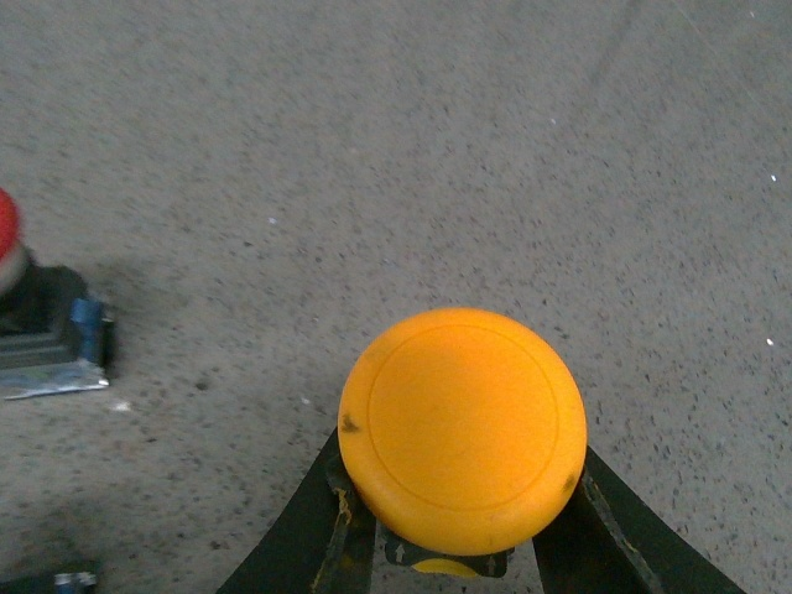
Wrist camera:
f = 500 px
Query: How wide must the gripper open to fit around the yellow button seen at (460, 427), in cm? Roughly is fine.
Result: 4 centimeters.
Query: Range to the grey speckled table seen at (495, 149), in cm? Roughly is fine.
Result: 27 centimeters.
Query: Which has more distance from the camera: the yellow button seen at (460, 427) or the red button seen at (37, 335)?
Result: The red button.
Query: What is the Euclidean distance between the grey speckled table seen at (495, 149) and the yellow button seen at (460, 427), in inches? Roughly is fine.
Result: 9 inches.
